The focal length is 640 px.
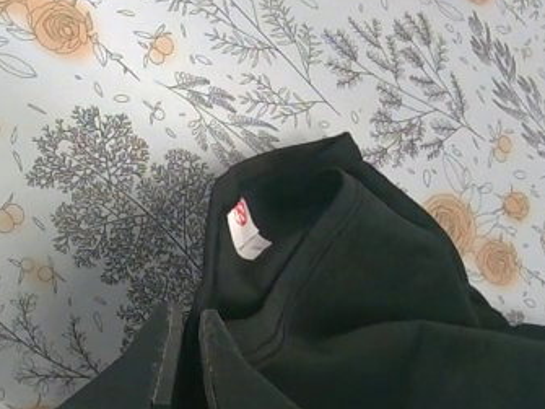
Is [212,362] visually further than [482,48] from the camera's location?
No

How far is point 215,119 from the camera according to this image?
331mm

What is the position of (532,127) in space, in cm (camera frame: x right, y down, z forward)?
(16.2, -4.7, 42.7)

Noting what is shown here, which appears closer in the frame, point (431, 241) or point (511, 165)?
point (431, 241)

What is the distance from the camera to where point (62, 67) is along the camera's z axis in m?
0.301

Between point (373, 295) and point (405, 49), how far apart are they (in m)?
0.158

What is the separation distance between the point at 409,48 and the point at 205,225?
0.588 ft

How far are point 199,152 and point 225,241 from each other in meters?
0.051

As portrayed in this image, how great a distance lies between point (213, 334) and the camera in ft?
0.402

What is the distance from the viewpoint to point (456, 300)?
33.5 centimetres

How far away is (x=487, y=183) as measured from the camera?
403mm

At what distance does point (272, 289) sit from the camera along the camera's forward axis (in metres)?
0.301

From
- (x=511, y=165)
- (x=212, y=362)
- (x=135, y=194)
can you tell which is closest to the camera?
(x=212, y=362)

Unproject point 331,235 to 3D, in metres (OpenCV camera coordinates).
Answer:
(0.027, 0.015, 0.312)

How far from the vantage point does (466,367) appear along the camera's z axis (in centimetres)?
31.8

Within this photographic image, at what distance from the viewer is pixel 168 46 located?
1.073 feet

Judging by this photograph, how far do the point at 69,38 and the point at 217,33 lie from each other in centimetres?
7.8

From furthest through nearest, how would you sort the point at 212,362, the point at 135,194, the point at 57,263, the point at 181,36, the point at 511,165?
the point at 511,165 > the point at 181,36 > the point at 135,194 > the point at 57,263 > the point at 212,362

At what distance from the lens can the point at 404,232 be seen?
32.8cm

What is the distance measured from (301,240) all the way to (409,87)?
13.3cm

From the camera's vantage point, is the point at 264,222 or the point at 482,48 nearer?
the point at 264,222

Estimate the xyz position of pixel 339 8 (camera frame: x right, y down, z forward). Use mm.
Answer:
(37, -110, 378)
